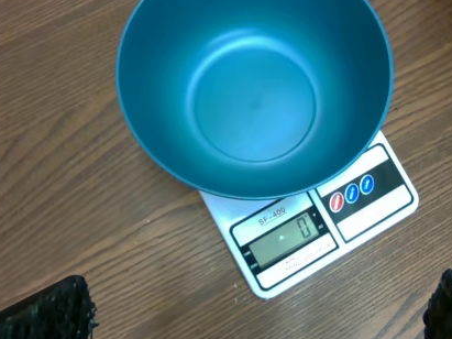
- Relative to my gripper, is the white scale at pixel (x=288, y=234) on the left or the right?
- Right.
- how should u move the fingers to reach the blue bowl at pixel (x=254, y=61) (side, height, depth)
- 0 in to the left, 1 in up, 9 in forward.
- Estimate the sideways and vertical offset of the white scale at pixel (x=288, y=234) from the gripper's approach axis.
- 1 in to the right, 4 in down.
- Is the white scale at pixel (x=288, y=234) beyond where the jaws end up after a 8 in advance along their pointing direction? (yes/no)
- No.
